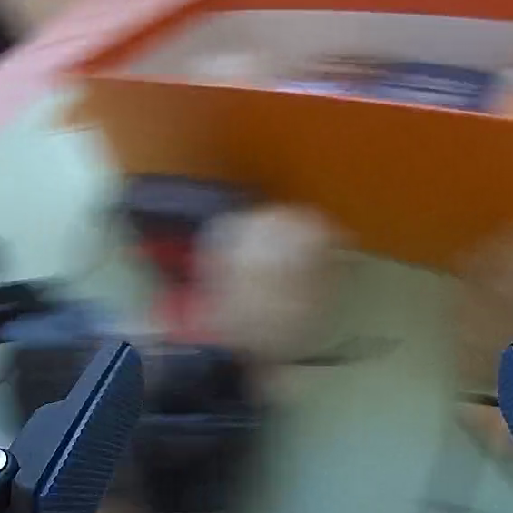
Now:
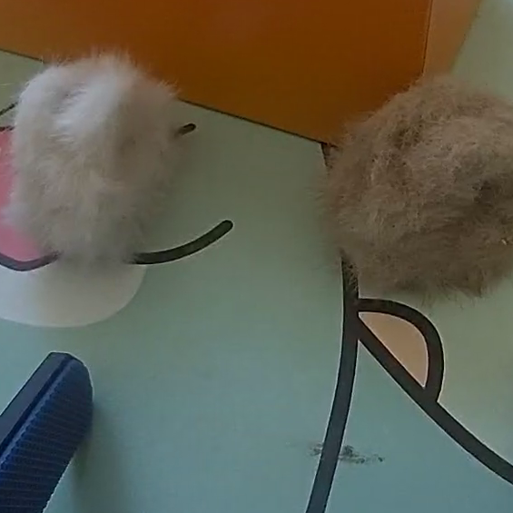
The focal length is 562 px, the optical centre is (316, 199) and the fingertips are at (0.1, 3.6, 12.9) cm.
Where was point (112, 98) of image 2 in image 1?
[273, 241]
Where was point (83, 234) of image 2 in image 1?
[250, 342]
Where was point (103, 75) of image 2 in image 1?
[266, 222]
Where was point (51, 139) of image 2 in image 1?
[226, 271]
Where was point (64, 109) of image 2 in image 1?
[236, 248]
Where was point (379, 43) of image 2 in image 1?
[485, 196]
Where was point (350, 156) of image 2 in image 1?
[462, 284]
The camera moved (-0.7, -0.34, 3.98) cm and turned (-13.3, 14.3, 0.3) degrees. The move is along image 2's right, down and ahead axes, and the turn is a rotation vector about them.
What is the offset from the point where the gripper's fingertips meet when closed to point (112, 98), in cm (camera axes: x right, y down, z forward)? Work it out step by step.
Same point in image 1: (273, 241)
Lens distortion: too large to triangulate
Depth by eye ~ 12.2 cm
Right of the camera ~ -4.7 cm
Down from the camera ~ -2.3 cm
Offset = (right, down, depth) - fingertips = (-4.7, -2.3, 12.2) - (0.1, 3.6, 12.9) = (-4.8, -5.9, -0.7) cm
Between the fingers? no
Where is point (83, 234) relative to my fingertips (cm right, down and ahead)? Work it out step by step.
Same point in image 1: (250, 342)
Lens distortion: too large to triangulate
Depth by eye ~ 12.2 cm
Right of the camera ~ -5.4 cm
Down from the camera ~ 0.8 cm
Offset = (right, down, depth) - fingertips = (-5.4, 0.8, 12.2) - (0.1, 3.6, 12.9) = (-5.5, -2.8, -0.7) cm
Between the fingers? no
